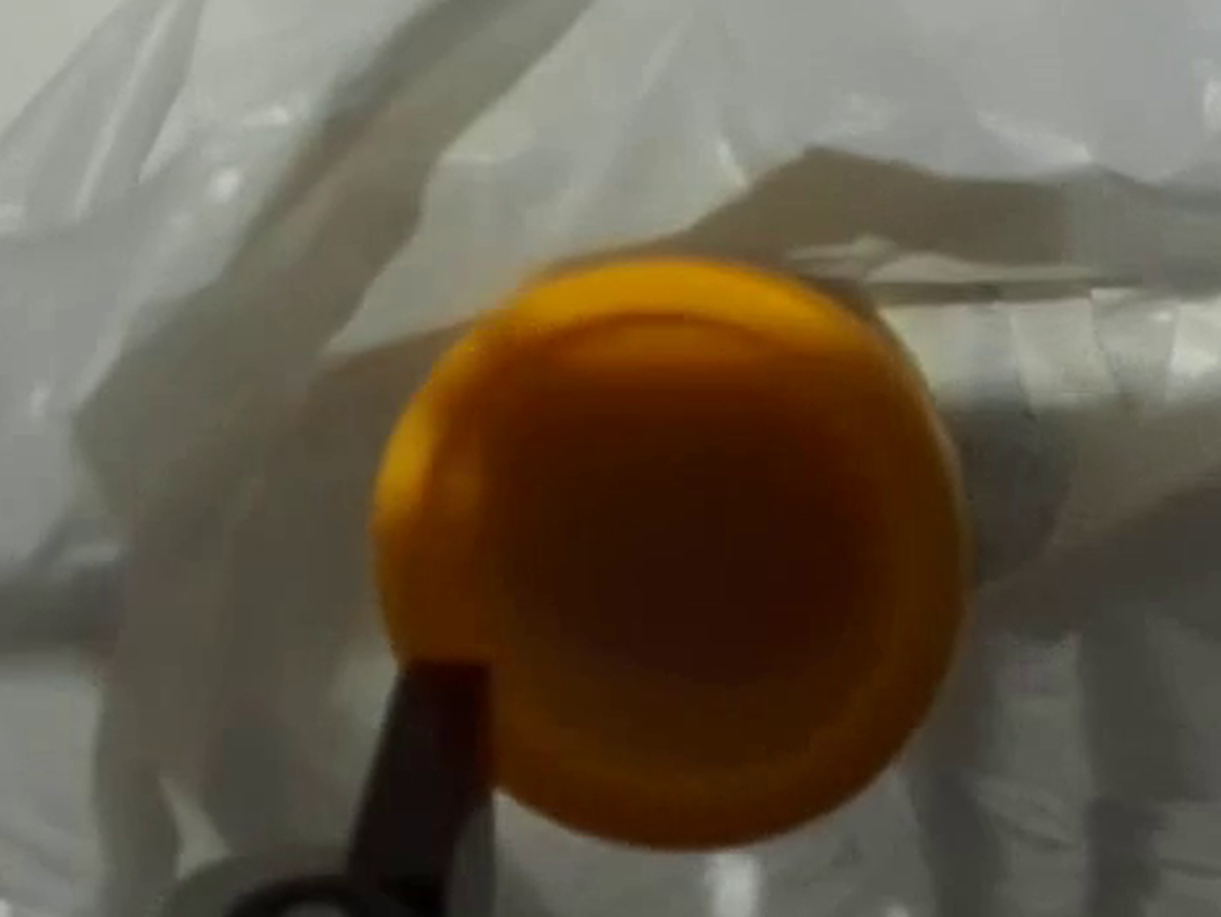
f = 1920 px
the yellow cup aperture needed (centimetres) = 4.9
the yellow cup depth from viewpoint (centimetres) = 15.8
